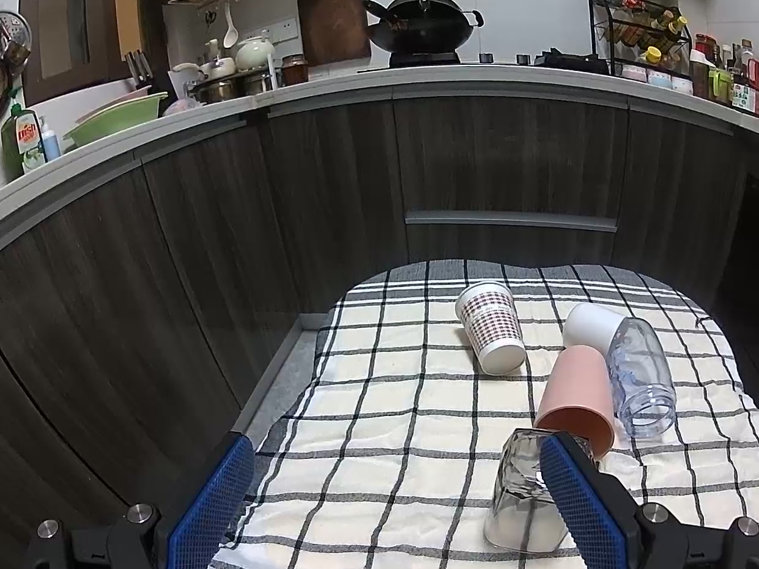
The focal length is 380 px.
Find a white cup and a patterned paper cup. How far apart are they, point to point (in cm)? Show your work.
White cup: at (589, 323), depth ≈ 37.9 cm
Patterned paper cup: at (484, 307), depth ≈ 41.5 cm
Difference in the image plane ≈ 11.7 cm
Depth difference = 41.5 - 37.9 = 3.6 cm
Straight-line distance = sqrt(difference in the image plane^2 + depth difference^2) = sqrt(11.7^2 + 3.6^2) = 12.2 cm
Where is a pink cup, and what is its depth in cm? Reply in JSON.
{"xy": [576, 404], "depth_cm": 27.5}
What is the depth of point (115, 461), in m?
0.496
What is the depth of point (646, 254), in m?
0.903
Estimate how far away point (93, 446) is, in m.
0.448
